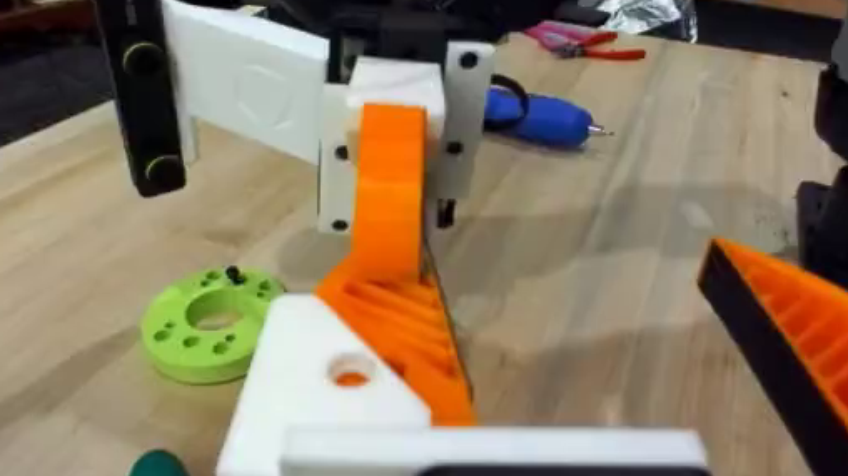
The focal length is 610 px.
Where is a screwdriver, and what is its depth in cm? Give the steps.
Position in the image: (558, 127)
Endpoints: (540, 143), (549, 98)
Size in pixels = sqrt((549 - 540)^2 + (143 - 98)^2) = 46 px
Actual size: about 4.5 cm
Depth = focal length * actual size / size in pixels = 610 * 4.5 / 46 = 59.7 cm
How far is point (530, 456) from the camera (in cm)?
10.4
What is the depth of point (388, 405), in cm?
12.3
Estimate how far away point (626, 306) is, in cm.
41.8
